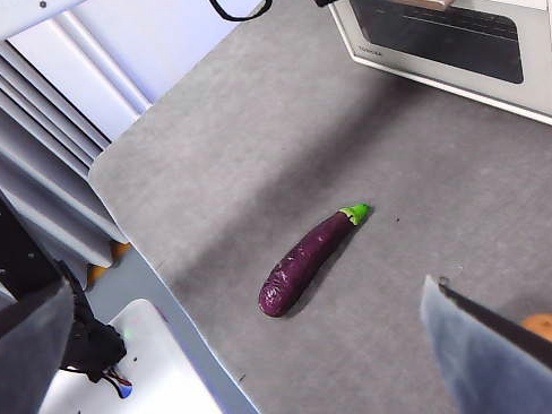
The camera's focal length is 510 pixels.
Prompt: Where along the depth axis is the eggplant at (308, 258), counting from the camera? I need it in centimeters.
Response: about 56.4 cm

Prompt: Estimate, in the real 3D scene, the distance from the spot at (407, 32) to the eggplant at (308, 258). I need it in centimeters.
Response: about 28.6 cm

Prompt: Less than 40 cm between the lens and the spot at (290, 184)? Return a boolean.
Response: false

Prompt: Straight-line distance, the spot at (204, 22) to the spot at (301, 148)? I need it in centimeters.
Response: about 103.0 cm

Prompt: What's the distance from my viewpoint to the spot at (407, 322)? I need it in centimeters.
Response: about 51.6 cm

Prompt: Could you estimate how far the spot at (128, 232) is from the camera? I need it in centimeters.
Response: about 77.0 cm

